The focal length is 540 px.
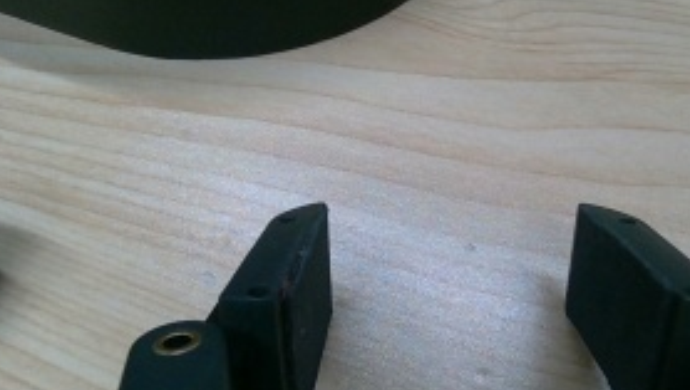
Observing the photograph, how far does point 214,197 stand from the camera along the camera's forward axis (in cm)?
12.7

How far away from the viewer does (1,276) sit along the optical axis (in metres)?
0.121

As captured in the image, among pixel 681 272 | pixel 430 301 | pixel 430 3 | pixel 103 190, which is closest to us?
pixel 681 272

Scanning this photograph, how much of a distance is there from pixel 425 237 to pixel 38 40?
0.400ft

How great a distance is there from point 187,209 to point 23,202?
0.038 meters

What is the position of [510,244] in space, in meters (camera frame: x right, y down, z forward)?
(0.036, 0.011, 0.113)

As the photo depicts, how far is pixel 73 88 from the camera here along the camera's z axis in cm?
15.0

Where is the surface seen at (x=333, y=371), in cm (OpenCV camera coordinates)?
(-0.2, 3.4, 10.2)

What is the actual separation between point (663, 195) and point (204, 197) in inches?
4.12

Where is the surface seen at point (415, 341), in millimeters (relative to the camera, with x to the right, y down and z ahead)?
(14, 29, 104)

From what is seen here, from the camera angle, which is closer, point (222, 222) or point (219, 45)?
point (222, 222)

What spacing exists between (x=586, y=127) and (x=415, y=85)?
4.4 centimetres

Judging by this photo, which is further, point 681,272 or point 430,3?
point 430,3

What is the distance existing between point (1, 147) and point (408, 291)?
0.105m

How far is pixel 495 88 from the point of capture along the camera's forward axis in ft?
0.450

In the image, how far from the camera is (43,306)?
11.6 cm

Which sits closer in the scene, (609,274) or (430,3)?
(609,274)

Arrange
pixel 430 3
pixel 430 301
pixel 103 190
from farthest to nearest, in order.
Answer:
pixel 430 3 → pixel 103 190 → pixel 430 301

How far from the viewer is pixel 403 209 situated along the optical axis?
12.0 centimetres

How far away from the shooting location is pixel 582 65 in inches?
5.47

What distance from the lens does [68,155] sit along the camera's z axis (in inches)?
5.41

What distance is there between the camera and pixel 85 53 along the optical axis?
0.514 feet

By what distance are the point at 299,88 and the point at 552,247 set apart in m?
0.075
